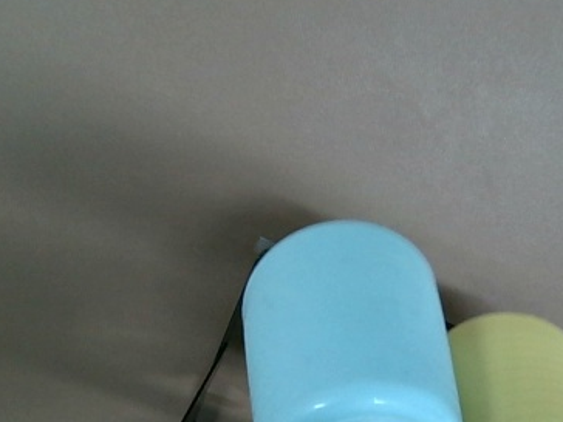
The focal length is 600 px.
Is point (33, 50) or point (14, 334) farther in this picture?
point (14, 334)

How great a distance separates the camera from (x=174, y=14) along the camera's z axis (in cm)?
30.3

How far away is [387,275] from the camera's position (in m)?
0.199

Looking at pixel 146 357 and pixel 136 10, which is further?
pixel 146 357

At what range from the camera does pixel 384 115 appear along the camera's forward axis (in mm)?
300

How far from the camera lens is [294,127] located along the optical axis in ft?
1.000

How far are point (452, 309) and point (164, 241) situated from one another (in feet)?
0.510

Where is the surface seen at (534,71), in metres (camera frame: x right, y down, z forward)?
(0.126, -0.070, 0.292)

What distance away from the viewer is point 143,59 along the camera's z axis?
1.006 feet

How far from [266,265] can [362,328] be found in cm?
5.4

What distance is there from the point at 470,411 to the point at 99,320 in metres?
0.215

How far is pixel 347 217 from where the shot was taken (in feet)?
1.012

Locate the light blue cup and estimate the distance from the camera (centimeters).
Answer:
(350, 373), 16.7 centimeters

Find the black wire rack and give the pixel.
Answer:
[215, 362]

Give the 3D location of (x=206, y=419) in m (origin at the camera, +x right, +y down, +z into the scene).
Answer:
(-0.040, 0.113, 0.324)

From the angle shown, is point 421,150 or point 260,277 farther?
point 421,150

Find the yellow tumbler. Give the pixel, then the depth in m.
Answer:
[552,419], 0.159 m

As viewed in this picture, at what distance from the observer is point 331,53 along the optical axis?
29.9 cm

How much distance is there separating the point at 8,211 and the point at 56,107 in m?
0.059

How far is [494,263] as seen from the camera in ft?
1.003
